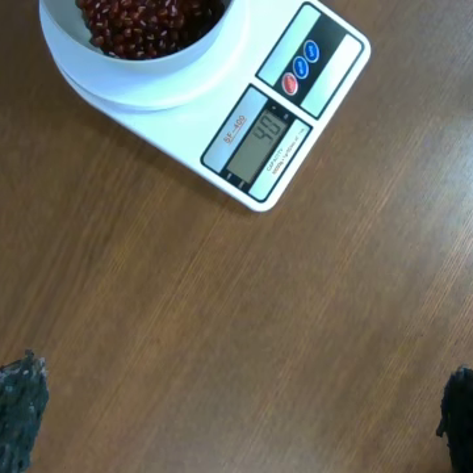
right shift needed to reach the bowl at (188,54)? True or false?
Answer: false
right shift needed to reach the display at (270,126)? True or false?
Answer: true
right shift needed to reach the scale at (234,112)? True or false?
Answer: false
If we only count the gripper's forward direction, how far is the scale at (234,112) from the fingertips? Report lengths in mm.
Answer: 242 millimeters
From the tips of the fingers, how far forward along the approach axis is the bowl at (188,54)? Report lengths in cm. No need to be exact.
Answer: 21 centimeters
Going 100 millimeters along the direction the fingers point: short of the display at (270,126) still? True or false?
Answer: true
